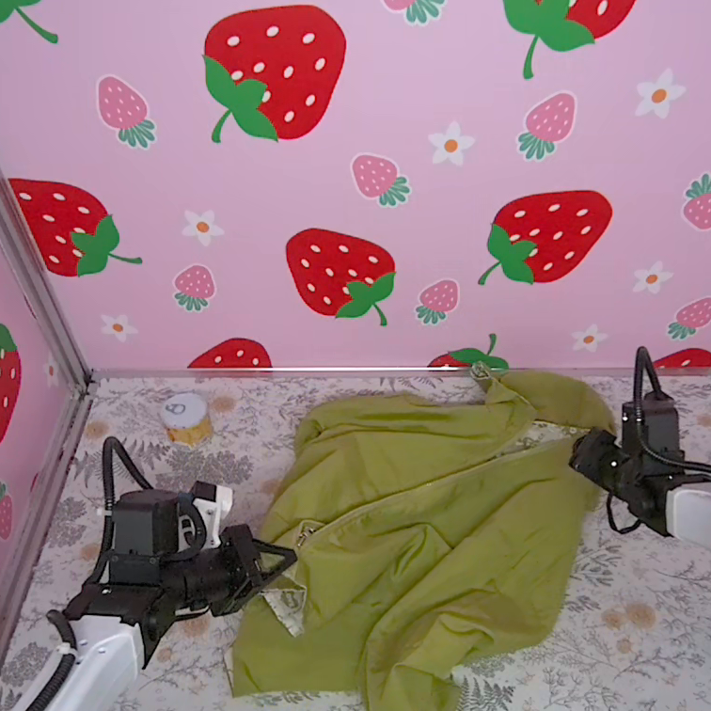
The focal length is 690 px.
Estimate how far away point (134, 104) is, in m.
0.910
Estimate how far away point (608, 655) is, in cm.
91.1
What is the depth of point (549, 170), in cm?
97.9
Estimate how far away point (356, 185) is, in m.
1.008
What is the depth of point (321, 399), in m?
1.210
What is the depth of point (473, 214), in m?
1.046
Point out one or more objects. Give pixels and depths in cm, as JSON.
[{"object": "small white yellow cup", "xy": [185, 419], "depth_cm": 110.8}]
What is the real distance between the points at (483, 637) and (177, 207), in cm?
75.5
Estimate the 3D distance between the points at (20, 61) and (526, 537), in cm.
91.3
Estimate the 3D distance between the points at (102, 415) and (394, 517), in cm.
55.9
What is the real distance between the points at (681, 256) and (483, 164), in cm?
37.0
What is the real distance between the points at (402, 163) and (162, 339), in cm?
52.8
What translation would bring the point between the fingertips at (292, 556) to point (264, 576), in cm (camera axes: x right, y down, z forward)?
-2.4, 1.2, -5.9
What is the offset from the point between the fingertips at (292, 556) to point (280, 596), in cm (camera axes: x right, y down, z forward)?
-2.5, 6.9, 8.9
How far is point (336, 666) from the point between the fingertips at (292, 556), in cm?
16.7
